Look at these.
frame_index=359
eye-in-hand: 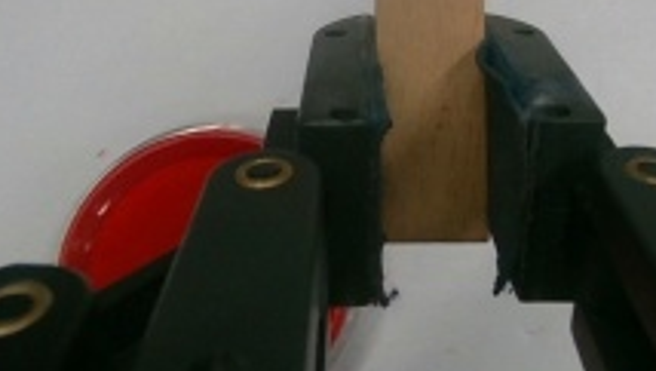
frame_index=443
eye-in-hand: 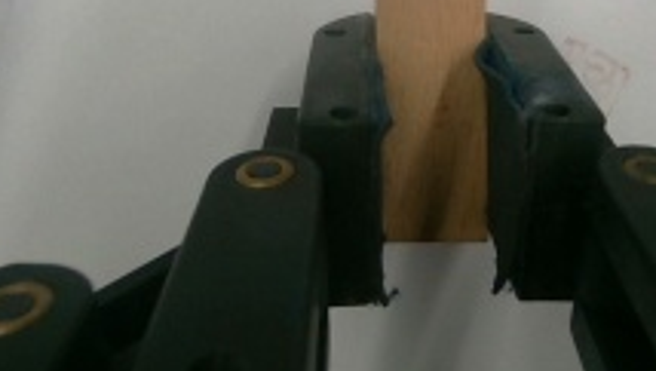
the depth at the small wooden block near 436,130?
The small wooden block near 436,130 sits about 0.099 meters away.
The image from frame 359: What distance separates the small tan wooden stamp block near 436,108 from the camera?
Estimated at 0.099 meters.
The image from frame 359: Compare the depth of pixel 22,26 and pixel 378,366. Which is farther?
Pixel 22,26 is further.
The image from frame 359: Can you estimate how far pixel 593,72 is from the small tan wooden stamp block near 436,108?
Straight line: 0.114 meters.
